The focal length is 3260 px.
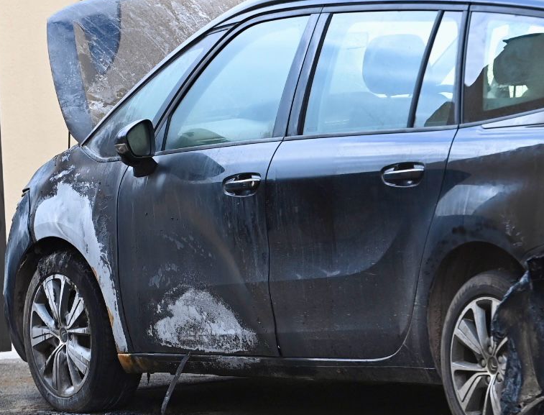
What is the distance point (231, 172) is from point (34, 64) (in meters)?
13.1

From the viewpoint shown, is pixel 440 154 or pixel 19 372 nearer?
pixel 440 154

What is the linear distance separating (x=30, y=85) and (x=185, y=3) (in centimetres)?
757

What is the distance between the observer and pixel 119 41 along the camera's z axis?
1753 cm

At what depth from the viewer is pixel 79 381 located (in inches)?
563

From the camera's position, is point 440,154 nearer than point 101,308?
Yes

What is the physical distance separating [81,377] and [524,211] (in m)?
4.00

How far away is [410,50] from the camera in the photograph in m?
11.9

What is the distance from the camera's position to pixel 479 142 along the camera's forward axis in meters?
11.1

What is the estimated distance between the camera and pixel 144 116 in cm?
1411

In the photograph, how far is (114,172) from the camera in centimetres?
1397

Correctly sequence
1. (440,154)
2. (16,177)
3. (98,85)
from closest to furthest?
(440,154)
(98,85)
(16,177)

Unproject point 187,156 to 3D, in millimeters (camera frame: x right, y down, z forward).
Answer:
(-346, -208, 13318)

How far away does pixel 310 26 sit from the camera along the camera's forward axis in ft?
42.0

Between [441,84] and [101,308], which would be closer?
[441,84]

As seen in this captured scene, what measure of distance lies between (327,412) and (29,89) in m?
12.4

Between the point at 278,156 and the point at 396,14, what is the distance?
2.51 feet

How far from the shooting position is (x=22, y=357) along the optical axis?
49.4ft

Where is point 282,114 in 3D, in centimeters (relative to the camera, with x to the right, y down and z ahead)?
(4, -36, 1271)

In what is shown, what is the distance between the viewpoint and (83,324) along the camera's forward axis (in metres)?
14.3

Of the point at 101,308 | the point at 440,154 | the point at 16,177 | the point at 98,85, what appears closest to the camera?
the point at 440,154

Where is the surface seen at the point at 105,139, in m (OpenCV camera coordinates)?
(-0.73, -0.30, 14.33)

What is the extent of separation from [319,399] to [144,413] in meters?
0.79
